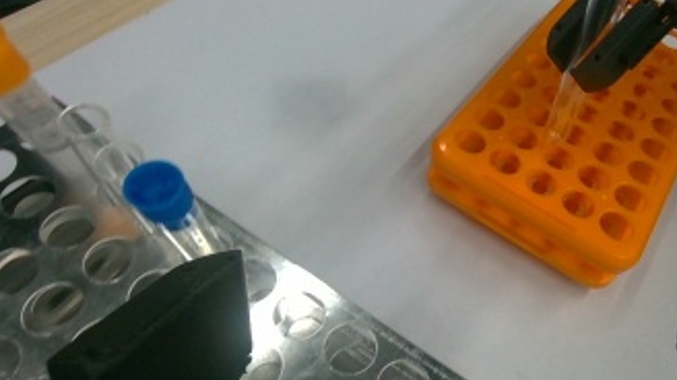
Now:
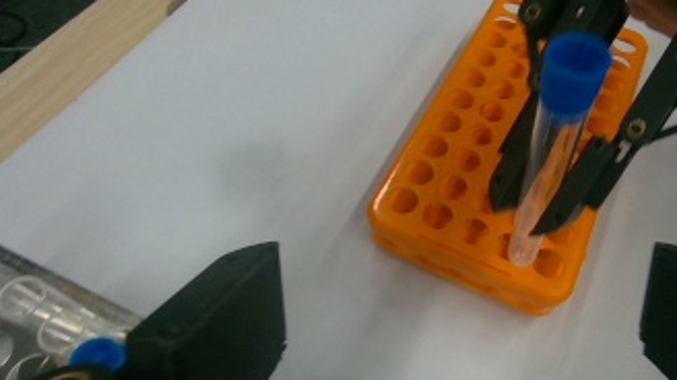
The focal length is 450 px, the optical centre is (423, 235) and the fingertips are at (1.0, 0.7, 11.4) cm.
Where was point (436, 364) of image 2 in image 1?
[478, 320]
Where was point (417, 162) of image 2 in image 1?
[489, 109]
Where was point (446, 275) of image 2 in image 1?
[501, 231]
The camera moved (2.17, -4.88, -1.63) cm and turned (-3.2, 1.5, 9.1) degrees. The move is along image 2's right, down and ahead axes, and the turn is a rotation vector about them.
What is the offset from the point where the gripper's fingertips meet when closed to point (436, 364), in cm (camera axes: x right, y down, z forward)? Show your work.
Same point in image 1: (478, 320)
Lens distortion: small
Corrected for the turn = (478, 320) rotated by (3.2, -1.5, -9.1) degrees = (476, 285)
Disparity in y = 285 - 364 = -79 px
Pixels from centre = 285 - 235 = 50 px
Depth = (focal length * move down - pixels from centre * move ahead) / disparity = (450 * (-4.88) - 50 * (-1.63)) / (-79) = (-2196 - (-81.5)) / (-79) = -2114.5 / (-79) = 26.8 cm
Right of the camera = (x - centre x) * depth / focal length = (436 - 423) * 26.8 / 450 = 0.8 cm
Down from the camera = (y - centre y) * depth / focal length = (364 - 235) * 26.8 / 450 = 7.7 cm
Offset = (right, down, depth) - fingertips = (0.8, 7.7, 26.8) - (1.0, 0.7, 11.4) = (-0.2, 7.0, 15.4) cm
If I closed now, would that point be between the fingertips? no
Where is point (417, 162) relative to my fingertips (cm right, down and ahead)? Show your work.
Same point in image 1: (489, 109)
Lens distortion: small
Corrected for the turn = (489, 109) rotated by (3.2, -1.5, -9.1) degrees = (455, 74)
Disparity in y = 74 - 162 = -88 px
Pixels from centre = 74 - 235 = -161 px
Depth = (focal length * move down - pixels from centre * move ahead) / disparity = (450 * (-4.88) - (-161) * (-1.63)) / (-88) = (-2196 - 262.43) / (-88) = -2458.43 / (-88) = 27.9 cm
Right of the camera = (x - centre x) * depth / focal length = (417 - 423) * 27.9 / 450 = -0.4 cm
Down from the camera = (y - centre y) * depth / focal length = (162 - 235) * 27.9 / 450 = -4.5 cm
Offset = (right, down, depth) - fingertips = (-0.4, -4.5, 27.9) - (1.0, 0.7, 11.4) = (-1.4, -5.2, 16.5) cm
If I closed now, would that point be between the fingertips? no
